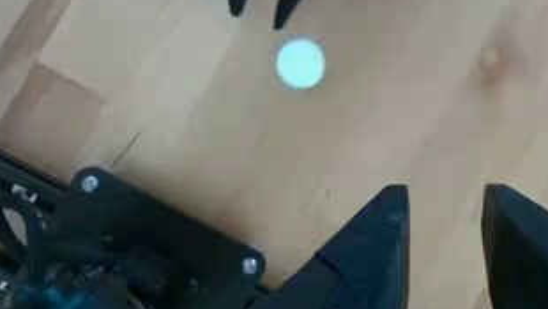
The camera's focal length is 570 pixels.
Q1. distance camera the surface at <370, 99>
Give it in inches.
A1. 14.7 inches

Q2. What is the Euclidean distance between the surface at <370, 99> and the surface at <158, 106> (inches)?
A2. 5.3 inches

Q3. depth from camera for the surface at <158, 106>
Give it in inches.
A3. 14.8 inches

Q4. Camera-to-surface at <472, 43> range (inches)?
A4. 14.4 inches

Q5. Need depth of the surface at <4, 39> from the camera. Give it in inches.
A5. 14.6 inches

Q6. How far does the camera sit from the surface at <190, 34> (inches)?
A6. 14.5 inches

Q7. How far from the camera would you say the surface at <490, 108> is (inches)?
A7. 14.6 inches

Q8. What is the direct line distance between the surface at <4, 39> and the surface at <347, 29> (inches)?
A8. 8.1 inches

